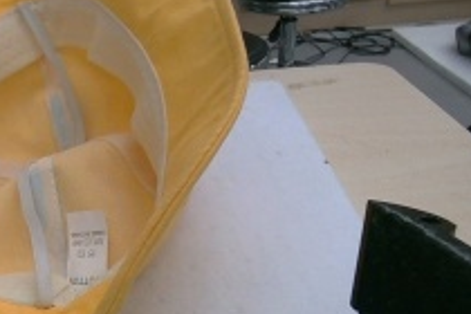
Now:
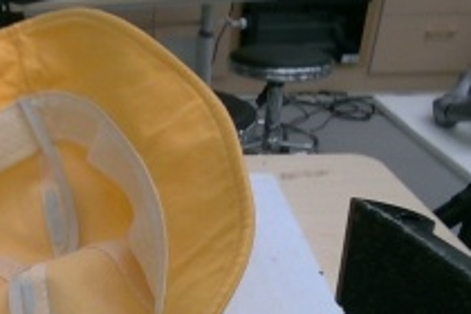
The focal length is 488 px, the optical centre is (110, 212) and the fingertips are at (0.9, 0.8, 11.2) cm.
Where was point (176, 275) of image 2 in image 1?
[175, 142]
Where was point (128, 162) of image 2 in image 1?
[127, 48]
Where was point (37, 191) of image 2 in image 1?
[42, 99]
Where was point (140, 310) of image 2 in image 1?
[145, 195]
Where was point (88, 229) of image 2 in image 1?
[94, 131]
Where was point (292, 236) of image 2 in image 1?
[299, 134]
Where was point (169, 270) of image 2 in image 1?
[169, 140]
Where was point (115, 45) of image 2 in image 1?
out of view
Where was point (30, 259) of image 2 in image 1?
[37, 155]
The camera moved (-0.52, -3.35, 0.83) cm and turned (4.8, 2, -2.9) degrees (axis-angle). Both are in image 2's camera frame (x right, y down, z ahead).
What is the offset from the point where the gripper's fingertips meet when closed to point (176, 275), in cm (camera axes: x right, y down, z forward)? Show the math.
Match in image 1: (175, 142)
Lens distortion: small
Without the rotation = (175, 142) rotated by (-4.8, -2, 2.9) degrees = (160, 186)
Parallax in y = 186 − 275 = -89 px
Pixels from centre = 186 − 212 = -26 px
Depth = (focal length × move down − pixels from centre × move ahead) ÷ parallax = (488 × (-3.35) − (-26) × 0.83) ÷ (-89) = (-1634.8 − (-21.58)) ÷ (-89) = -1613.22 ÷ (-89) = 18.1 cm
Right of the camera = (x − centre x) × depth ÷ focal length = (176 − 110) × 18.1 ÷ 488 = 2.4 cm
Down from the camera = (y − centre y) × depth ÷ focal length = (275 − 212) × 18.1 ÷ 488 = 2.3 cm
From the fingertips = (right, down, depth) − fingertips = (2.4, 2.3, 18.1) − (0.9, 0.8, 11.2) = (1.5, 1.5, 6.9) cm
Between the fingers? no
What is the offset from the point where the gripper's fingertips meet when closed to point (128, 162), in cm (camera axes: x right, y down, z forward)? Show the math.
Match in image 1: (127, 48)
Lens distortion: small
Without the rotation = (127, 48) rotated by (-4.8, -2, 2.9) degrees = (117, 93)
Parallax in y = 93 − 162 = -69 px
Pixels from centre = 93 − 212 = -119 px
Depth = (focal length × move down − pixels from centre × move ahead) ÷ parallax = (488 × (-3.35) − (-119) × 0.83) ÷ (-69) = (-1634.8 − (-98.77)) ÷ (-69) = -1536.03 ÷ (-69) = 22.3 cm
Right of the camera = (x − centre x) × depth ÷ focal length = (128 − 110) × 22.3 ÷ 488 = 0.8 cm
Down from the camera = (y − centre y) × depth ÷ focal length = (162 − 212) × 22.3 ÷ 488 = -2.3 cm
From the fingertips = (right, down, depth) − fingertips = (0.8, -2.3, 22.3) − (0.9, 0.8, 11.2) = (-0.1, -3.1, 11.1) cm
Between the fingers? no
